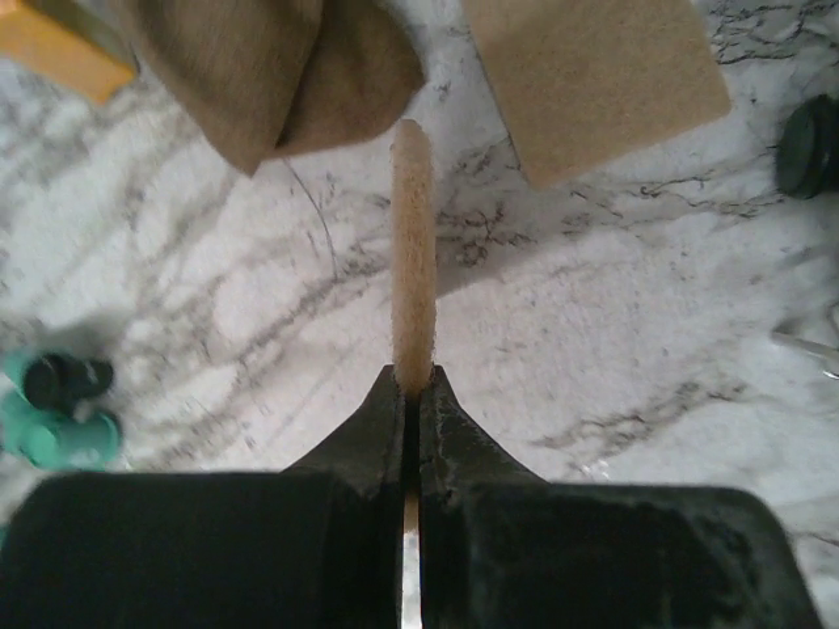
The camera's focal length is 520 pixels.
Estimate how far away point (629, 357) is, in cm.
24.7
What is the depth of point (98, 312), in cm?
34.6
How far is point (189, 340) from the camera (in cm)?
32.3
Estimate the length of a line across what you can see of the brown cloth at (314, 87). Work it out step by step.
True size ~ 12.6 cm
Endpoints: (167, 87), (420, 87)
Size in the image = 420 - 167 = 253 px
